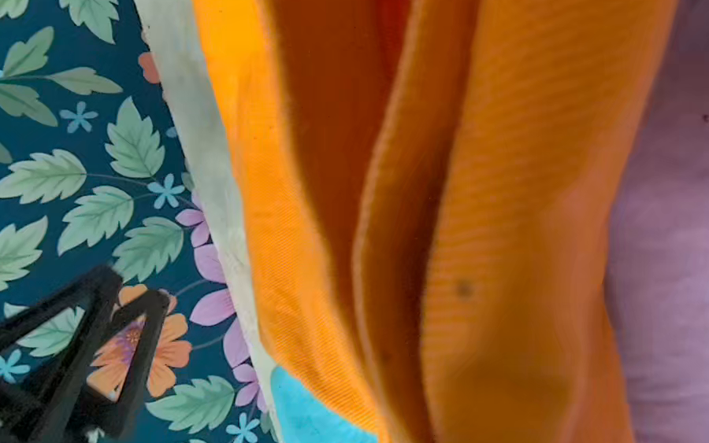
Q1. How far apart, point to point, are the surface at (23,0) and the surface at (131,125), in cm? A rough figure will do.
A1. approx. 14 cm

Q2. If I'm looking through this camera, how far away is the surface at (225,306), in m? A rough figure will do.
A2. approx. 0.63 m

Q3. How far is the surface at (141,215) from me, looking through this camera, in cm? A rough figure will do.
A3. approx. 60 cm

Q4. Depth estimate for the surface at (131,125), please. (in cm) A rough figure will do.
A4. approx. 59 cm

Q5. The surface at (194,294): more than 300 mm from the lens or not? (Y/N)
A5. Y

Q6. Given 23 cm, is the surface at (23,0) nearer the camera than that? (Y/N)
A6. N

